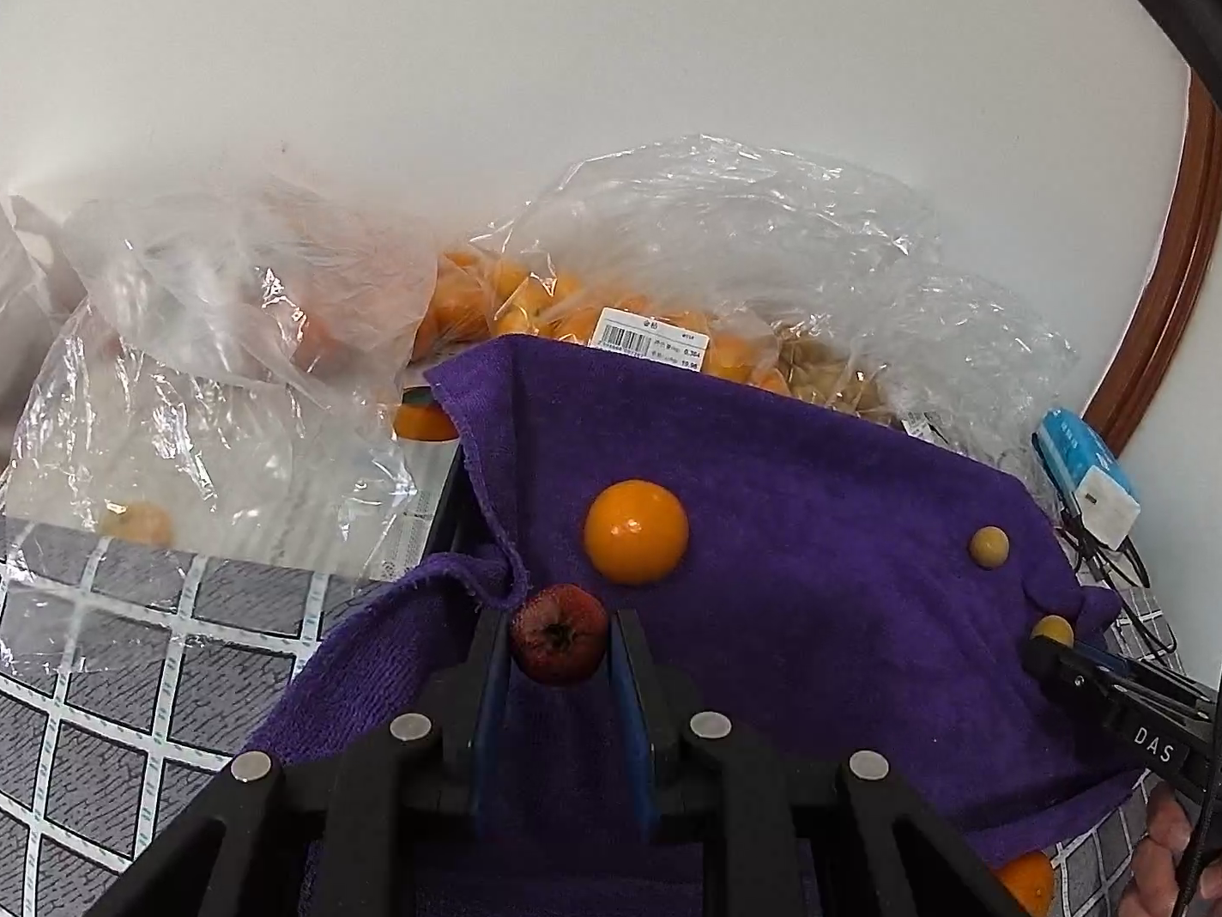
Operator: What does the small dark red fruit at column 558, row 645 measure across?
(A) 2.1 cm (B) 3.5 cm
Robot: (A)
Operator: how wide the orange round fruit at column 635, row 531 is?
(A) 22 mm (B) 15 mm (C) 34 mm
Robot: (C)
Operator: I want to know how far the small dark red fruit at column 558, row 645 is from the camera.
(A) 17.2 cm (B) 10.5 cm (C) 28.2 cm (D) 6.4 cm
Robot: (B)
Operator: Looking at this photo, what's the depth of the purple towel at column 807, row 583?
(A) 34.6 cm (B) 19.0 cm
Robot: (B)
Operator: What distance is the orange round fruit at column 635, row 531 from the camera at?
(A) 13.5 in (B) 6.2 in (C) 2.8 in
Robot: (B)
